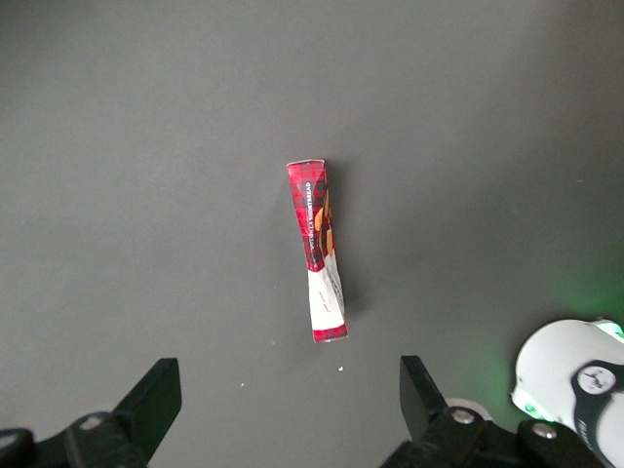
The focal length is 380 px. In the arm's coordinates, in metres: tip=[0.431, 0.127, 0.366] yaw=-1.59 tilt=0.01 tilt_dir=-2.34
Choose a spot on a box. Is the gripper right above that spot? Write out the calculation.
Box: at (319, 249)
Going straight down, the gripper lands at: (300, 244)
Offset right in the picture: about 0.021 m
Offset up in the picture: about -0.005 m
Picture right, in the arm's axes = (cos(yaw), sin(yaw)) = (cos(-1.59), sin(-1.59)) = (-0.019, -1.000)
Picture up, in the arm's axes = (-sin(yaw), cos(yaw)) = (1.000, -0.019)
Move = offset right * picture right + offset up * picture up = 0.021 * (-0.019, -1.000) + (-0.005) * (1.000, -0.019) = (-0.005, -0.021) m
New position = tip + move = (0.431, 0.127) + (-0.005, -0.021) = (0.426, 0.106) m
Distance to move = sqrt((-0.005)^2 + (-0.021)^2) = 0.022 m
Lined up (within 0.02 m)? 0.022 >= 0.02, so no
